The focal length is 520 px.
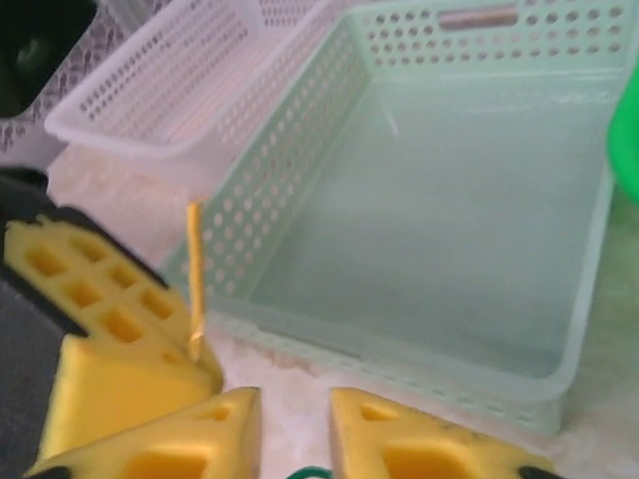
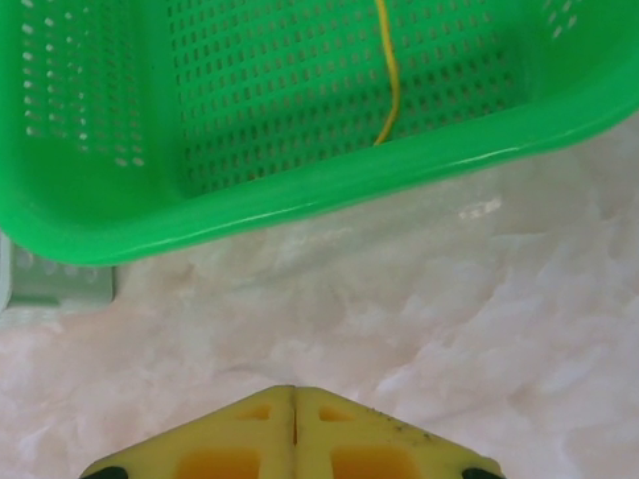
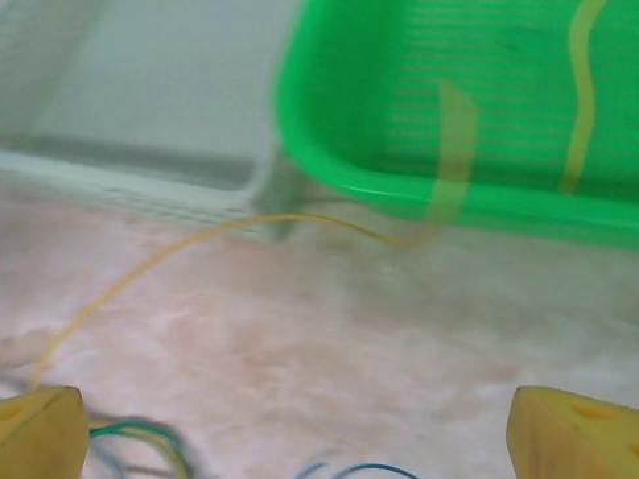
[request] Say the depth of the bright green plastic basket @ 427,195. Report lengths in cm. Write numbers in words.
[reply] twenty-three centimetres
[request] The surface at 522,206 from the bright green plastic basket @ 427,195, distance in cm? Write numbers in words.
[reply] four centimetres
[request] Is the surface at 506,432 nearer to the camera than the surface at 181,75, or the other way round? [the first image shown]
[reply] the surface at 506,432
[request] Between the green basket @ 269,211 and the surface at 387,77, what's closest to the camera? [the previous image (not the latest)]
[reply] the green basket @ 269,211
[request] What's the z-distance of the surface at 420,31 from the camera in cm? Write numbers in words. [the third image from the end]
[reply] forty-seven centimetres
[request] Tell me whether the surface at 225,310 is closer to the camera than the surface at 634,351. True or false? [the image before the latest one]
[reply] false
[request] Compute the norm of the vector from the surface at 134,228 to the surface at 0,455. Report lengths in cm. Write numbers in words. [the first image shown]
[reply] forty-five centimetres
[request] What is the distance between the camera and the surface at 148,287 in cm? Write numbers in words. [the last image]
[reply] thirty-four centimetres
